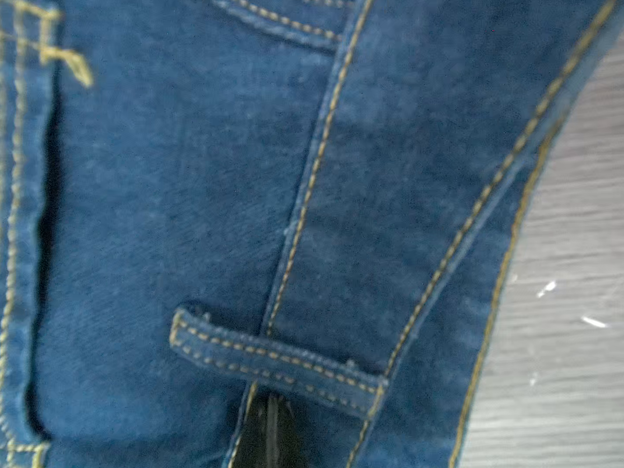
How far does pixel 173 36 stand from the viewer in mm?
68

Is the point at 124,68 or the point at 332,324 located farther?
the point at 332,324

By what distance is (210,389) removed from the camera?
8.8 cm

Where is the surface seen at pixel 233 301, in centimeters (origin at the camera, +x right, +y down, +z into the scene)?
(-2.4, 1.9, 8.5)

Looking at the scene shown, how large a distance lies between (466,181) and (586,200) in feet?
0.12

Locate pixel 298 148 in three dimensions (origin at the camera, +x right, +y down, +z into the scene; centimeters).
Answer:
(-0.4, -2.1, 7.9)

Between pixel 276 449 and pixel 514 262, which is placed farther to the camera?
pixel 514 262

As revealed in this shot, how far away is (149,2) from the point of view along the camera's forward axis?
66 millimetres

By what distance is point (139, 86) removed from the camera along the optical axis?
69mm

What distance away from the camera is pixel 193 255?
0.264ft

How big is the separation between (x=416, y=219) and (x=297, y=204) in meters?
0.03

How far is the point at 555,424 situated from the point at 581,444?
0.036ft

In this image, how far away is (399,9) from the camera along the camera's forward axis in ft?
0.25

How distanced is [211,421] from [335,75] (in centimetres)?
10.2

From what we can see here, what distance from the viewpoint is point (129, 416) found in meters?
0.09

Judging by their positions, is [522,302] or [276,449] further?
[522,302]

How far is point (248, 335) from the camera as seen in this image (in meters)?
0.09

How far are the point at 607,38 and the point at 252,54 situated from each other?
0.280 feet

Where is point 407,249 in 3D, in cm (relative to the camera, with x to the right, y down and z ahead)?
(2.6, 0.4, 8.7)

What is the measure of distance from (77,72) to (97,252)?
43 millimetres

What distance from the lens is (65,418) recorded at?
0.270ft
